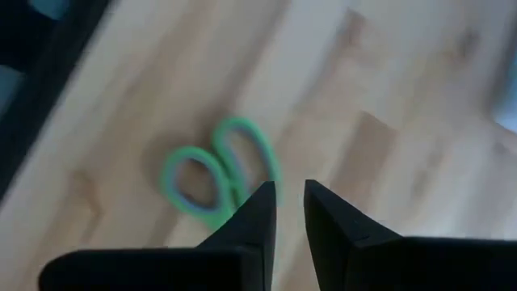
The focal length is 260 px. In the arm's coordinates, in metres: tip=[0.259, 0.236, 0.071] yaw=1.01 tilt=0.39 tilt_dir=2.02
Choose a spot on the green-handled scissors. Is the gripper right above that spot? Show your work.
Green-handled scissors: pixel (215, 175)
Going straight down, the gripper lands at: (255, 170)
Gap right in the image ≈ -0.027 m
Gap up in the image ≈ 0.000 m
Image right, in the arm's axes = (cos(yaw), sin(yaw)) = (cos(1.01), sin(1.01)) = (0.532, 0.847)
Image up, in the arm's axes = (-sin(yaw), cos(yaw)) = (-0.847, 0.532)
Move = gap right * image right + gap up * image up = -0.027 * (0.532, 0.847) + 0.000 * (-0.847, 0.532) = (-0.014, -0.023) m
New position = tip + move = (0.259, 0.236) + (-0.014, -0.023) = (0.245, 0.213) m
Length of the move = sqrt((-0.014)^2 + (-0.023)^2) = 0.027 m
Lined up (within 0.02 m)? 0.027 >= 0.02, so no
